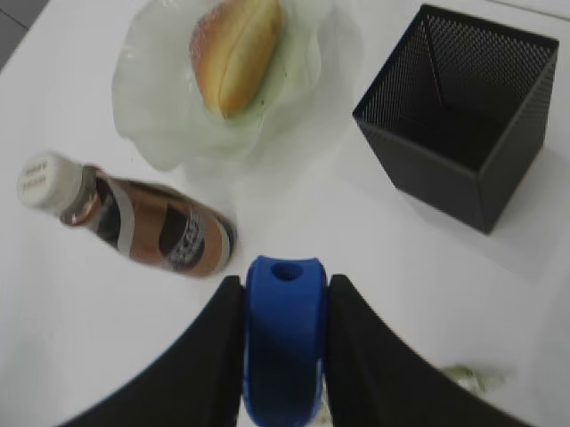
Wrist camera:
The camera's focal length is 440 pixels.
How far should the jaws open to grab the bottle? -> 44mm
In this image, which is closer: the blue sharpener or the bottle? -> the blue sharpener
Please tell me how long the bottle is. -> 164mm
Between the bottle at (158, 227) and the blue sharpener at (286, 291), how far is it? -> 208mm
